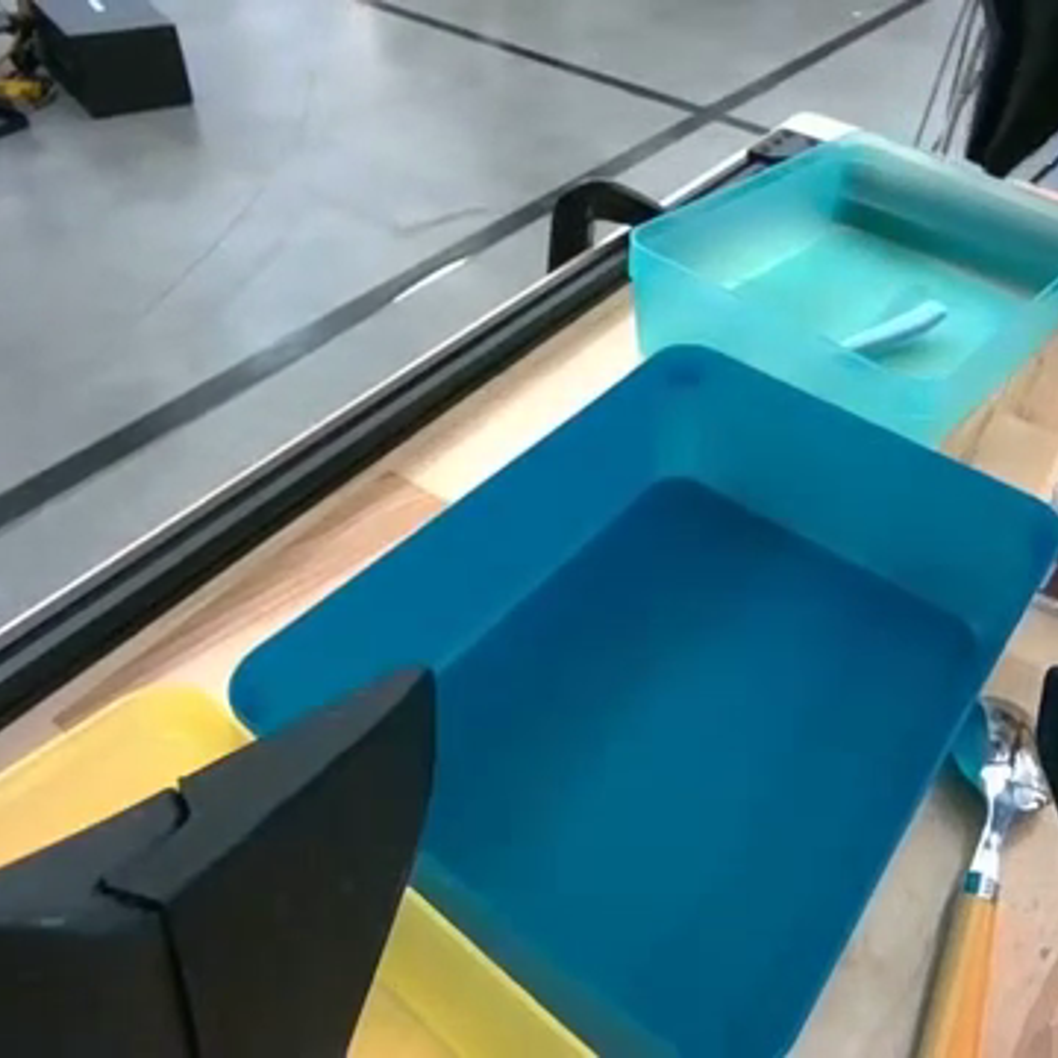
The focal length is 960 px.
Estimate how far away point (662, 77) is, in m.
3.476
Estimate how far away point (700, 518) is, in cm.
44.2
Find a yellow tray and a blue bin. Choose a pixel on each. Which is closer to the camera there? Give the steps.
Yellow tray: at (448, 1009), depth ≈ 25.5 cm
Blue bin: at (706, 606), depth ≈ 40.5 cm
Comparison: 25.5 < 40.5
Answer: yellow tray
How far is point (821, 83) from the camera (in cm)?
355.5
